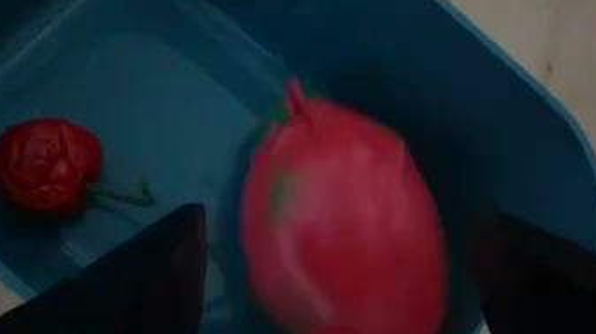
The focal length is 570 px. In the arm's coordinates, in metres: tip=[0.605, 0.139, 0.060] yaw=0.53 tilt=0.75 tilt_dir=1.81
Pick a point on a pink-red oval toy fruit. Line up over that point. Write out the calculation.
Pink-red oval toy fruit: pixel (347, 245)
Going straight down, the gripper lands at: (310, 254)
Gap right in the picture ~ 0.008 m
Gap up in the picture ~ 0.001 m
Picture right, in the arm's axes = (cos(yaw), sin(yaw)) = (cos(0.53), sin(0.53)) = (0.863, 0.506)
Picture up, in the arm's axes = (-sin(yaw), cos(yaw)) = (-0.506, 0.863)
Move = gap right * picture right + gap up * picture up = 0.008 * (0.863, 0.506) + 0.001 * (-0.506, 0.863) = (0.006, 0.005) m
New position = tip + move = (0.605, 0.139) + (0.006, 0.005) = (0.611, 0.144) m
Length of the move = sqrt(0.006**2 + 0.005**2) = 0.008 m
Lined up to begin with (within 0.02 m)? 0.008 < 0.02, so yes
